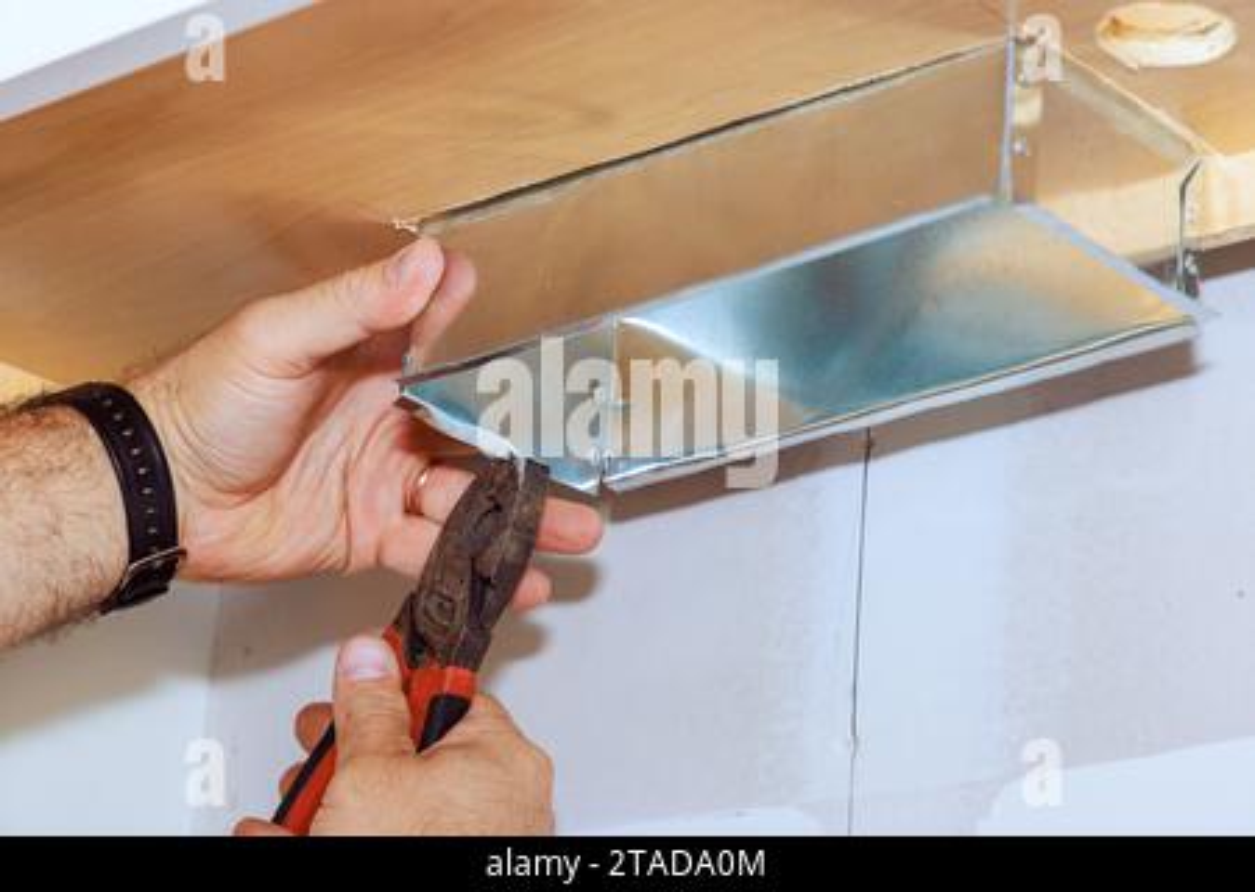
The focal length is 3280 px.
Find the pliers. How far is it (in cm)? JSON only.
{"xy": [447, 617], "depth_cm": 144.9}
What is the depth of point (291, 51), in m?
1.359
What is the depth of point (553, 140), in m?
1.433
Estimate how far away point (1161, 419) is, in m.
1.491
